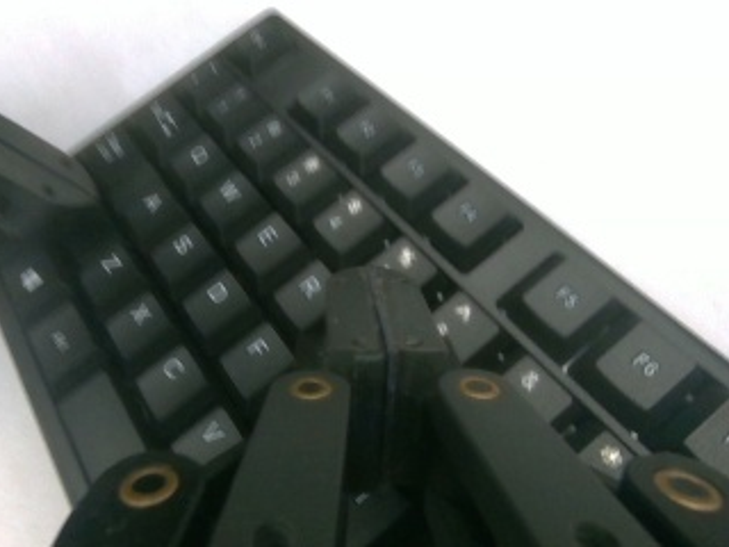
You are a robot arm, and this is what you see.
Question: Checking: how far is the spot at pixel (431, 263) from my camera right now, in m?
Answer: Approx. 0.116 m

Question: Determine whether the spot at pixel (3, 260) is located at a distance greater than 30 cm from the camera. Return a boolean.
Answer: False

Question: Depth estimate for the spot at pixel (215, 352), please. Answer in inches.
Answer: Approx. 4.5 in

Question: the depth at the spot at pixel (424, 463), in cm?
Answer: Approx. 7.8 cm

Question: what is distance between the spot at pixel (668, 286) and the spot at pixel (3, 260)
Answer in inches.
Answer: Approx. 7.2 in

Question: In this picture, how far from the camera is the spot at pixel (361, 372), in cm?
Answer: Approx. 7.5 cm

